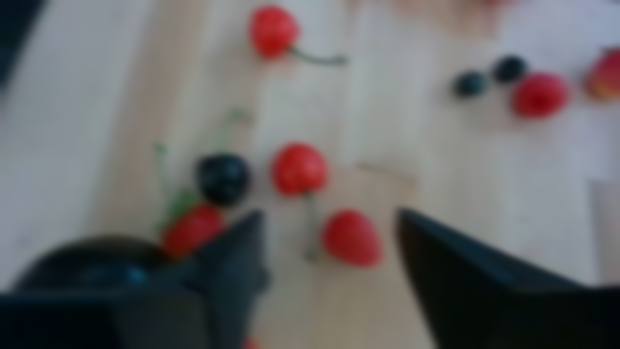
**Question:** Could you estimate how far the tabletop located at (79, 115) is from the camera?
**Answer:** About 168 mm

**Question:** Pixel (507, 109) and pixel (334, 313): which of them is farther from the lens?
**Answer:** Pixel (507, 109)

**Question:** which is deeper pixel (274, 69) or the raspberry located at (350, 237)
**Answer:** Pixel (274, 69)

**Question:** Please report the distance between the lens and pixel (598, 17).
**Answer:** About 194 mm

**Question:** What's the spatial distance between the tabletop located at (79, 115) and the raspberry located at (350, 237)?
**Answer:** About 156 mm

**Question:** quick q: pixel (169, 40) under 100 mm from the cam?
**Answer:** No

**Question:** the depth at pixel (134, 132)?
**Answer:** About 166 mm

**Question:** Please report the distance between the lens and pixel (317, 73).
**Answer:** About 178 mm

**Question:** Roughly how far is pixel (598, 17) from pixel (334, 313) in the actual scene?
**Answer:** About 237 mm

